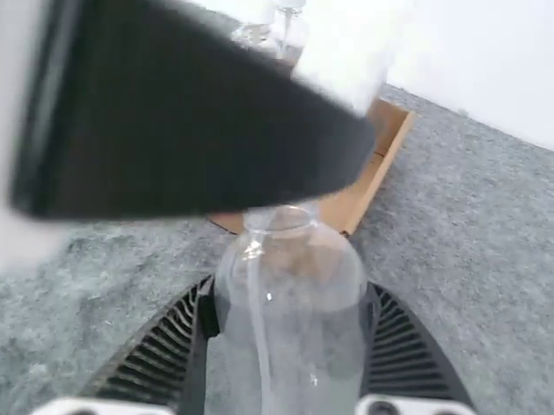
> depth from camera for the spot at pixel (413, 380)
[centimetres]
8.3 cm
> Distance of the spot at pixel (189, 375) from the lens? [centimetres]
8.8 cm
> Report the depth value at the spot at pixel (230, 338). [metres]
0.118 m
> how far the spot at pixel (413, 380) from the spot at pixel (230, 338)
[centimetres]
5.5 cm
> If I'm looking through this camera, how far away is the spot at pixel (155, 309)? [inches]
8.6 in
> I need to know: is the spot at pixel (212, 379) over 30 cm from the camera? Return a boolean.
False
